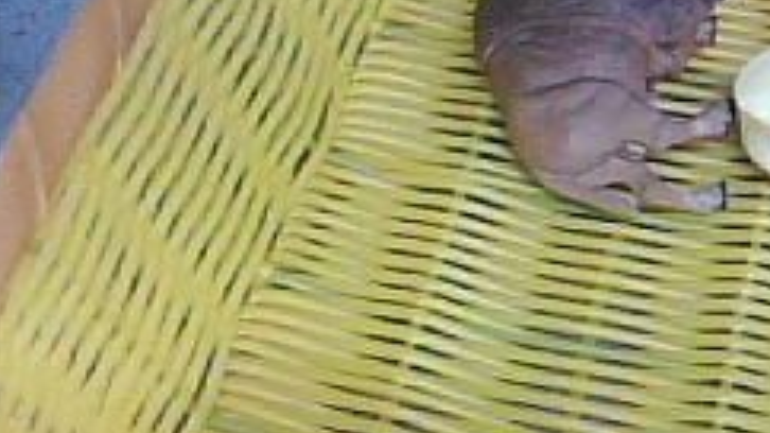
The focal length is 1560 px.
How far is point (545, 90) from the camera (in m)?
0.366
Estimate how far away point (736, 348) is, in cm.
34.5
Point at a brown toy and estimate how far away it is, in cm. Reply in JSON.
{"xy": [577, 36], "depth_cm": 36.9}
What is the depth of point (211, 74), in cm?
33.6
